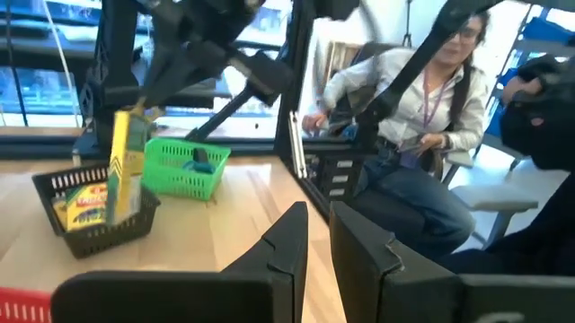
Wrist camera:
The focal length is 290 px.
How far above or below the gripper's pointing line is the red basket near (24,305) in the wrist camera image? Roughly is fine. 138mm down
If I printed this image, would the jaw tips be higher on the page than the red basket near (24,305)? yes
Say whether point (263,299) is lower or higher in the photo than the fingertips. lower
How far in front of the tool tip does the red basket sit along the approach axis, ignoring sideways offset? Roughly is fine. 89mm
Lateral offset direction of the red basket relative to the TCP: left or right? left
